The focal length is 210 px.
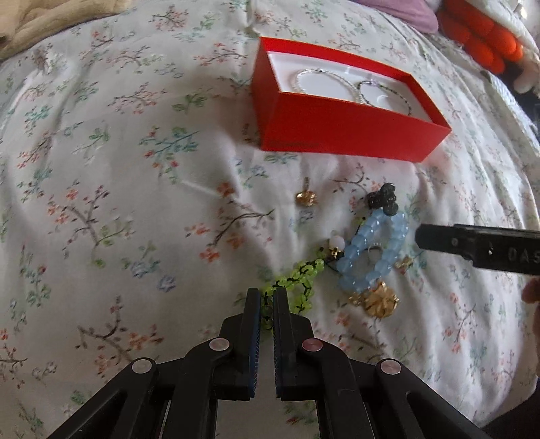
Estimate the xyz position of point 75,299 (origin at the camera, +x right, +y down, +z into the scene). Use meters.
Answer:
(-0.123, 0.045, 0.115)

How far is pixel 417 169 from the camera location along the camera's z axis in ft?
0.734

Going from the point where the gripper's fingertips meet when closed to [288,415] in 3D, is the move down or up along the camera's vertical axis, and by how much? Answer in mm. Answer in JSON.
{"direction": "down", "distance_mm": 74}

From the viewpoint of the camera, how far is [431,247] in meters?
0.154

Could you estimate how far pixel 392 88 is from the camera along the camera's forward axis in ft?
0.715

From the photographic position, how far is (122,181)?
0.496 ft

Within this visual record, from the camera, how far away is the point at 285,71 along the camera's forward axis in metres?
0.185

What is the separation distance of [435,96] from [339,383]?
1.465 ft

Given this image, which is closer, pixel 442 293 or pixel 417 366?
pixel 417 366

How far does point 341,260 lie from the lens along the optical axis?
0.545 ft

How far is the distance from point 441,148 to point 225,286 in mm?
293

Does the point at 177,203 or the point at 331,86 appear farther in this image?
the point at 331,86

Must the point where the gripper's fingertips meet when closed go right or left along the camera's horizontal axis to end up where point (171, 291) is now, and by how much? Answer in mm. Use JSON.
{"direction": "left", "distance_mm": 57}

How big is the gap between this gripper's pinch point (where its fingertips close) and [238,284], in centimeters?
2.2

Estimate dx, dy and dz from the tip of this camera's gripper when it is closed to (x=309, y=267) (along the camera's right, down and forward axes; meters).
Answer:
(0.024, -0.010, 0.021)

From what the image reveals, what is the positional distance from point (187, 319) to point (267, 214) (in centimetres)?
8.3

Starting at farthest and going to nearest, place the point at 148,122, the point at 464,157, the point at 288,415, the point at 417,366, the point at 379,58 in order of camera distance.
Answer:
the point at 379,58, the point at 464,157, the point at 148,122, the point at 417,366, the point at 288,415

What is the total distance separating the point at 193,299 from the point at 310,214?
0.097m

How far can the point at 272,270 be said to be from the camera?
0.149 meters

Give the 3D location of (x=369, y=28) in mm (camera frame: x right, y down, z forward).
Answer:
(183, -366, 321)

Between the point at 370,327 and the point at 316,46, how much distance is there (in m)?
0.242

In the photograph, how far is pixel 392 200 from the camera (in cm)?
17.8

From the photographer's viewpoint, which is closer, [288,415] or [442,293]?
[288,415]

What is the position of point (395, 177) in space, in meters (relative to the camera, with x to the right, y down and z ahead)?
(0.116, -0.047, 0.208)

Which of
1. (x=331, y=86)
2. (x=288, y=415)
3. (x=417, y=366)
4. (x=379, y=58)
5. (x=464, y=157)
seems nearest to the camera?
(x=288, y=415)

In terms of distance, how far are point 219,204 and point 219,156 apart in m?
0.036

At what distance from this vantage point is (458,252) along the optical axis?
0.427 ft
